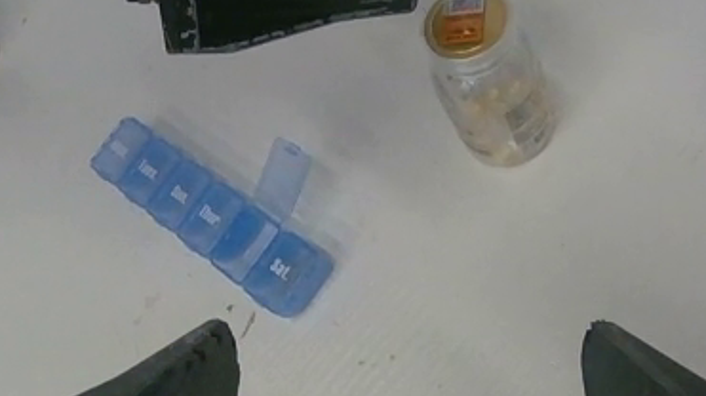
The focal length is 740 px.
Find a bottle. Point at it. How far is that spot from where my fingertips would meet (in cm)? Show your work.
Where the fingertips would meet: pixel (410, 337), depth: about 14.9 cm
Bottle: pixel (488, 77), depth: about 31.4 cm
Ahead = object depth - fingertip depth = 31.4 - 14.9 = 16.5 cm
Right of the fingertips: about 3.1 cm
Down from the fingertips: about -9.0 cm
Distance = sqrt(ahead^2 + right^2 + down^2) = sqrt(16.5^2 + 3.1^2 + (-9.0)^2) = 19.0 cm
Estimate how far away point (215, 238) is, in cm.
40.2
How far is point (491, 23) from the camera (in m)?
0.303
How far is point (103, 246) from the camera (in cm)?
45.2
